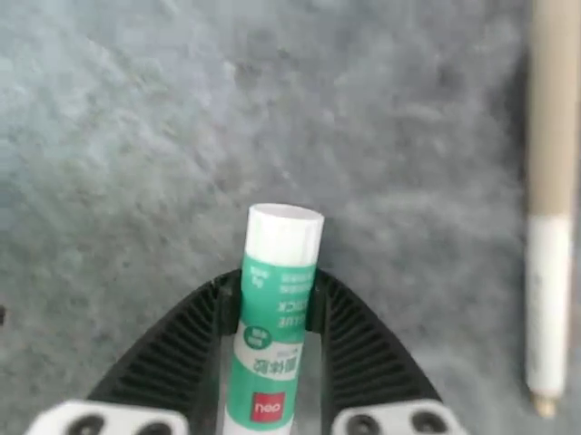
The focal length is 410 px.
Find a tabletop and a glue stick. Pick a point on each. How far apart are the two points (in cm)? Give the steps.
Tabletop: pixel (119, 136), depth ≈ 11.0 cm
Glue stick: pixel (277, 300), depth ≈ 11.1 cm
Difference in the image plane ≈ 6.1 cm
Depth difference = 11.1 - 11.0 = 0.1 cm
Straight-line distance = sqrt(difference in the image plane^2 + depth difference^2) = sqrt(6.1^2 + 0.1^2) = 6.1 cm
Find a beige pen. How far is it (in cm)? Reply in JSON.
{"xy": [549, 181], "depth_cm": 10.8}
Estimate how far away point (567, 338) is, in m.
0.13
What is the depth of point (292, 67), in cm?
10.2
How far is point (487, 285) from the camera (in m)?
0.12
